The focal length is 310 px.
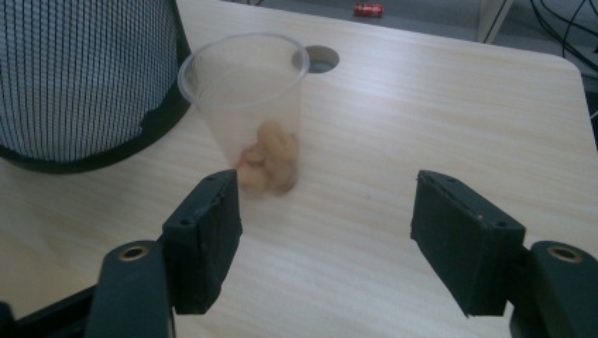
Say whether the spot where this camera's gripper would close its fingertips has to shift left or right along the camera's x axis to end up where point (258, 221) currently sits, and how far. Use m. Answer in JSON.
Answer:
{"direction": "left", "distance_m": 0.037}

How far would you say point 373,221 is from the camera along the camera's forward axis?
0.21m

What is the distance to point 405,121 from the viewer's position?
0.27m

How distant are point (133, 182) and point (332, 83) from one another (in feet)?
0.65

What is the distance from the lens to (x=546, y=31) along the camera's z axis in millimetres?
1376

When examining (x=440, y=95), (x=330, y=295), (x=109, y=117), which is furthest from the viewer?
(x=440, y=95)

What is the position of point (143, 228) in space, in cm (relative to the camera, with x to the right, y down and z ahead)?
(-11.1, 4.3, 21.9)

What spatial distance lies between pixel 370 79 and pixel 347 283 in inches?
7.85

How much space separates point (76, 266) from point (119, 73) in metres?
0.14

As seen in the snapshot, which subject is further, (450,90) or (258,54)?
(450,90)

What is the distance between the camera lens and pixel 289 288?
0.19 m

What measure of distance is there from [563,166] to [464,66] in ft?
0.43

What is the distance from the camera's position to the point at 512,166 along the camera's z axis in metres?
0.24

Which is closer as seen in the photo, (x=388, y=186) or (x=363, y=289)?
(x=363, y=289)

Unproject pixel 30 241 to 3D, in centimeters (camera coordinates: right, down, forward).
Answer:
(-19.1, 5.2, 21.7)

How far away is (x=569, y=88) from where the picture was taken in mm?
287

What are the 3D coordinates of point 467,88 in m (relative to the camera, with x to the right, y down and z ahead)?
(0.161, -0.077, 0.290)

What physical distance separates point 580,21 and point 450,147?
67.22 inches

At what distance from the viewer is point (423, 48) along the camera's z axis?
329 millimetres

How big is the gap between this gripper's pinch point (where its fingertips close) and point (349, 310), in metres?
0.11

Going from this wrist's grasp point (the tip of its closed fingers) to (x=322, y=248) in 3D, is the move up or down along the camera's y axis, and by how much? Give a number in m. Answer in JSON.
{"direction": "down", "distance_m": 0.047}

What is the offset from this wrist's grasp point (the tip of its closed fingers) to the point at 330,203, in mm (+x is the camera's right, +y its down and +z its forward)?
(15, 19, 112)

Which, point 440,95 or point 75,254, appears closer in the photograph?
point 75,254

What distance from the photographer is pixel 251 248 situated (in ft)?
0.68

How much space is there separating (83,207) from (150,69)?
0.385 feet

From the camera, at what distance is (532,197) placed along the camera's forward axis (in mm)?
221

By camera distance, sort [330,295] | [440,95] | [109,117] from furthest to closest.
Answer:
[440,95] → [109,117] → [330,295]
